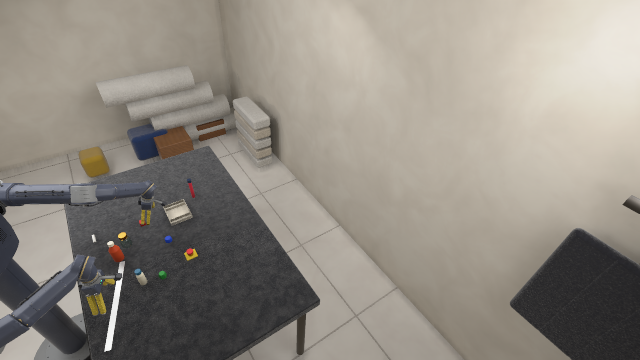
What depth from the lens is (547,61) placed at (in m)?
1.286

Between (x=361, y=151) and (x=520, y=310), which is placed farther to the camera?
(x=361, y=151)

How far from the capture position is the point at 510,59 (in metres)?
1.396

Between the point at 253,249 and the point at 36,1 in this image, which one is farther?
the point at 36,1

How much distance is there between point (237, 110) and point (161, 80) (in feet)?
2.698

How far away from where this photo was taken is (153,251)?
2.009 m

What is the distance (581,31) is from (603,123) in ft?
1.120

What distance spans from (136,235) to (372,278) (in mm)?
1838

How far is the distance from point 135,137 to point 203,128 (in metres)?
0.757

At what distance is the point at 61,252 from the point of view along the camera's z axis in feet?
9.318

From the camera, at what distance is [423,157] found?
2.004 metres

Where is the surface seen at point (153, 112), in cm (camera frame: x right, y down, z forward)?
(-181.6, -73.6, 358.5)

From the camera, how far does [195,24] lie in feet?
12.483

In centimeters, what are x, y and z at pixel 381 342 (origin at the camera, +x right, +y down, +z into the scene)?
(45.3, 119.7, 242.0)

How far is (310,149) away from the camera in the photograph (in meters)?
3.193

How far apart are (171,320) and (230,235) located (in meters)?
0.595

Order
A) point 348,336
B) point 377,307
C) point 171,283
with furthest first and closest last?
point 377,307
point 348,336
point 171,283

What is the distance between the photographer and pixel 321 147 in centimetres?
300.1

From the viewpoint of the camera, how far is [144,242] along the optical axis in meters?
2.054

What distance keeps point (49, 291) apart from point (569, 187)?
205.3 centimetres

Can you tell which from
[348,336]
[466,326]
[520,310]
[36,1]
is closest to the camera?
[520,310]

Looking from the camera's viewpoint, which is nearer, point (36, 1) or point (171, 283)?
point (171, 283)

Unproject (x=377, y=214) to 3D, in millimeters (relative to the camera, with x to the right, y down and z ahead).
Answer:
(460, 276, 2630)
